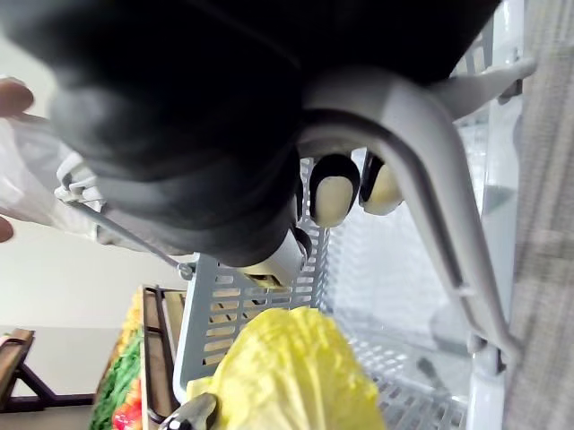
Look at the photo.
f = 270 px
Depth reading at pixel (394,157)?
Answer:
62 mm.
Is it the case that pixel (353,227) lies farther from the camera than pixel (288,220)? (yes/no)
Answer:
Yes.
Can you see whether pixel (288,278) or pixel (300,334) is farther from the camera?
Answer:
Pixel (300,334).
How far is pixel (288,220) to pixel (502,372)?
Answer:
140 mm.
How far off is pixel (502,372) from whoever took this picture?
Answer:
132 mm.
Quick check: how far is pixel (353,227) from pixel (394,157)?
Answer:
344 mm.
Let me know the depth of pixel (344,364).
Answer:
143 mm.
